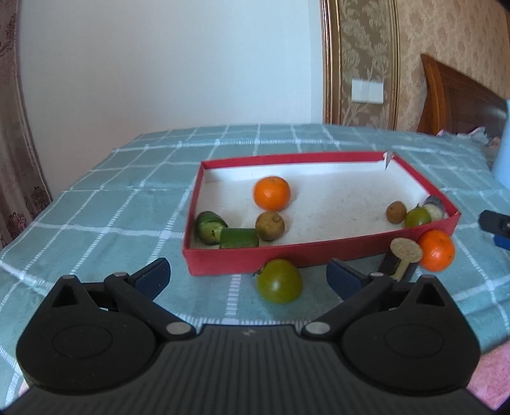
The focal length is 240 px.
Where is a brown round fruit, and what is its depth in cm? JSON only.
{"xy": [269, 226], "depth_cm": 22.2}
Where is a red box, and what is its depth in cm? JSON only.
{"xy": [242, 260], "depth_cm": 18.9}
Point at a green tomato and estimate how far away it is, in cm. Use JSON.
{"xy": [418, 217], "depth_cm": 20.9}
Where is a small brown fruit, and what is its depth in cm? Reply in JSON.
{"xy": [396, 211], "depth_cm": 23.7}
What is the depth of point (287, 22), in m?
0.70
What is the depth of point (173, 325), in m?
0.06
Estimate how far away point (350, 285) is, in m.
0.10
